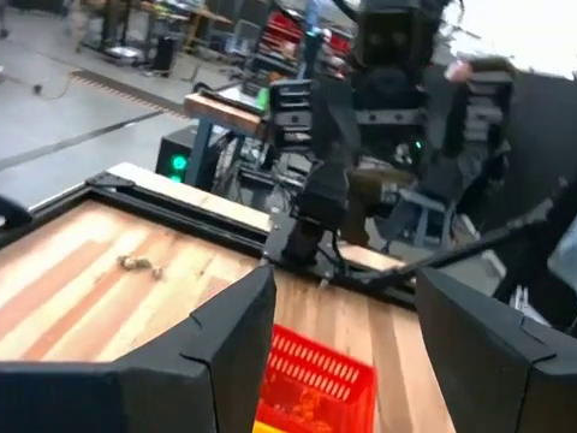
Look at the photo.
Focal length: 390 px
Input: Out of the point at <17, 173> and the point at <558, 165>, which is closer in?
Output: point at <17, 173>
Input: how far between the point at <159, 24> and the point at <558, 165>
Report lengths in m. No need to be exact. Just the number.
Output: 5.2
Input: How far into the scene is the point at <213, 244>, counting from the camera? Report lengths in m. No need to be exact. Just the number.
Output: 0.7
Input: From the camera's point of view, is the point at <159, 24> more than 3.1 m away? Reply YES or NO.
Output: YES
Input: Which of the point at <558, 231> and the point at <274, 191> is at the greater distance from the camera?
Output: point at <274, 191>
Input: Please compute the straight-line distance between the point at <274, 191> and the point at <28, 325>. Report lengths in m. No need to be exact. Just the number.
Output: 2.4
